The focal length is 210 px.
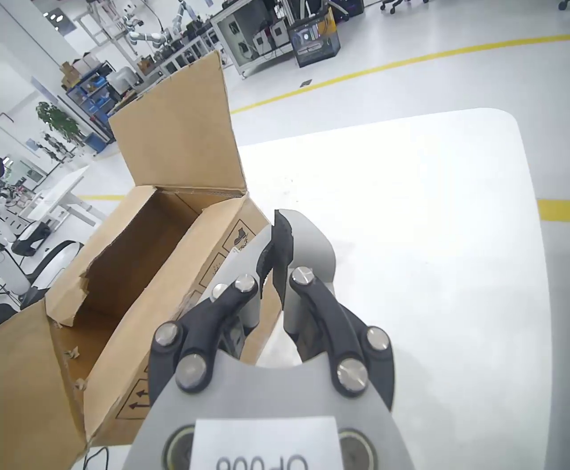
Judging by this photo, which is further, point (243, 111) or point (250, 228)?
point (243, 111)

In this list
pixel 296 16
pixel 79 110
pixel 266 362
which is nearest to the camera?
pixel 266 362

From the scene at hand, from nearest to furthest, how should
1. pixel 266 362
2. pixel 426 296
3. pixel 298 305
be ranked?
1. pixel 298 305
2. pixel 426 296
3. pixel 266 362

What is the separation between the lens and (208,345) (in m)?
0.065

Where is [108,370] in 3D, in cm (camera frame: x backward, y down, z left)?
(-16.6, 11.9, 13.8)

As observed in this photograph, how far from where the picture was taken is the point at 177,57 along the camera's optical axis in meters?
4.048

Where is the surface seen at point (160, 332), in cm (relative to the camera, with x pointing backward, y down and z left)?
(-6.9, 3.5, 3.8)

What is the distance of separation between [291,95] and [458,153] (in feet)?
7.419

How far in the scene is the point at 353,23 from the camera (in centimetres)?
265.0

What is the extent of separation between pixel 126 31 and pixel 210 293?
6.311 metres

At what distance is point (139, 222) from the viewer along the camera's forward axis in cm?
37.5

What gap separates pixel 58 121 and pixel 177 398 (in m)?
7.809

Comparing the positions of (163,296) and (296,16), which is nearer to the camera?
(163,296)

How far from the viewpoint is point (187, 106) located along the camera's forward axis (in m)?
0.217

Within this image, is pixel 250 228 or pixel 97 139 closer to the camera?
pixel 250 228

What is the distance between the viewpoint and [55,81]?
4467 millimetres

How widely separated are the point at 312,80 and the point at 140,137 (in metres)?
2.378

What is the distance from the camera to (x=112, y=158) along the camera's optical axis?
4.374m

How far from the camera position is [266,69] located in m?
3.069

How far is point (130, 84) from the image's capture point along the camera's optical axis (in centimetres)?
433.8

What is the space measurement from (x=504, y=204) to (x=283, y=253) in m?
0.311

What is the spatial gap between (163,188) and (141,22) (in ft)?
19.519

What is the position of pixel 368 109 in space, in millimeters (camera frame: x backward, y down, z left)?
(-1482, -831, -654)
